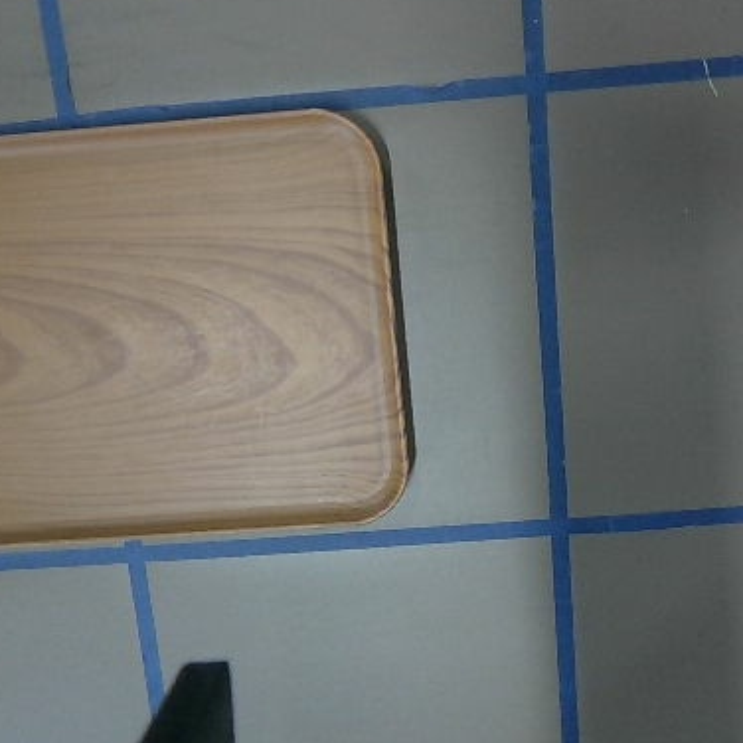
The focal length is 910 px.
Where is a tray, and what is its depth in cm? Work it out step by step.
Location: (119, 330)
Edge pixels: (88, 131), (122, 535)
Apparent size = √((122 − 88)² + (535 − 131)²) = 405 px
True size ≈ 22.2 cm
Depth = focal length × true size ÷ apparent size = 910 × 22.2 ÷ 405 = 49.9 cm
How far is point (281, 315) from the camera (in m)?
0.488
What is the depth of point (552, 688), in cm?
53.0
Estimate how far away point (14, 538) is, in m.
0.520
